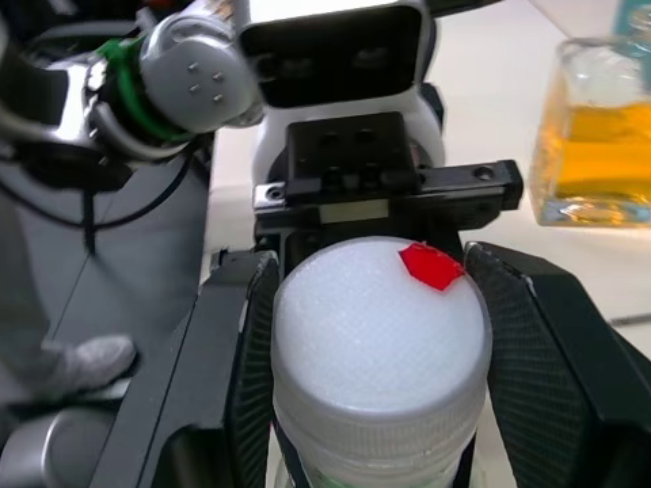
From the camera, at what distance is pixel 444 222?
14.7 centimetres

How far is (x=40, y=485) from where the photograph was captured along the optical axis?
36.4 centimetres

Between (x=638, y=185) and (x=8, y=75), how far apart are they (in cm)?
37.5

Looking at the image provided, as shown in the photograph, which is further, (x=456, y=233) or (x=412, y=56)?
(x=456, y=233)

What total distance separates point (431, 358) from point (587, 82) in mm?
299

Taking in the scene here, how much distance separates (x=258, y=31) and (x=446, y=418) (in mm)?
81

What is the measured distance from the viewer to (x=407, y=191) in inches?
5.36

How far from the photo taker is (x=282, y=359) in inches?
3.34

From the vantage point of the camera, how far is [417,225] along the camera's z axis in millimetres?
146

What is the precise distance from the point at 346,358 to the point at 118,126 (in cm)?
23.7

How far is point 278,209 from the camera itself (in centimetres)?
13.9

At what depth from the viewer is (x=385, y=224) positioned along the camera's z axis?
0.474 ft

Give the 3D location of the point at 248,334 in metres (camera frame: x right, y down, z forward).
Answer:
(-0.010, 0.012, 0.072)

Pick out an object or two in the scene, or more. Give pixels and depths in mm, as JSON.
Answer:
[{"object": "cap", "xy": [380, 335], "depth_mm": 85}]

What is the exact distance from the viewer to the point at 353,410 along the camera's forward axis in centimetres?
8.4

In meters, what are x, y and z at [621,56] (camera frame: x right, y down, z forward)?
(0.175, -0.111, 0.309)

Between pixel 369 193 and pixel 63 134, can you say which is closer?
pixel 369 193
